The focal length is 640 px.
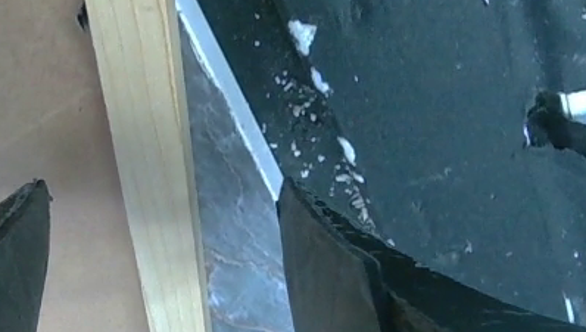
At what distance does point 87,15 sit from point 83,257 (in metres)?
0.082

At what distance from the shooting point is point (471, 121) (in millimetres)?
155

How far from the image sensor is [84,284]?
0.600 feet

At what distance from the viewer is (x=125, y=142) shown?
5.45 inches

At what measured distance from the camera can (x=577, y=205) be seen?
0.172m

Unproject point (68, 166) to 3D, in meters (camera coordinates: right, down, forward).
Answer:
(-0.057, 0.000, 0.156)

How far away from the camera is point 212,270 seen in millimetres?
183

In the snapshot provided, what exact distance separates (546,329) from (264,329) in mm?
133

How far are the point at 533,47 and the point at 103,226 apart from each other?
0.112 meters

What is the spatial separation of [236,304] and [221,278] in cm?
1.2

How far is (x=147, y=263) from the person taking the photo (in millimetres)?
164

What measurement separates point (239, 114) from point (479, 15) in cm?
5.5

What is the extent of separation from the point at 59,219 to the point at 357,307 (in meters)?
0.103

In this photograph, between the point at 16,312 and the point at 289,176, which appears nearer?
the point at 16,312

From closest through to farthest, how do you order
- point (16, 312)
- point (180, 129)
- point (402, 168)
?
point (16, 312), point (180, 129), point (402, 168)

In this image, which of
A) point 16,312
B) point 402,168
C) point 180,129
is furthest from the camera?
point 402,168

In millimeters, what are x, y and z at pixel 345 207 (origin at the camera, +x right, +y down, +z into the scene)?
(12, 10, 170)

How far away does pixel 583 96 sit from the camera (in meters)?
0.152

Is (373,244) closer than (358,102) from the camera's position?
Yes

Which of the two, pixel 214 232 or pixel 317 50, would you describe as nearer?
pixel 317 50

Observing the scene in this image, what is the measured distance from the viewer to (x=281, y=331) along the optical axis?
0.200 m

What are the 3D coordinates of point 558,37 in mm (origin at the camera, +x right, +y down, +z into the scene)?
(54, -27, 143)

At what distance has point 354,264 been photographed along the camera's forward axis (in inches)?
3.85
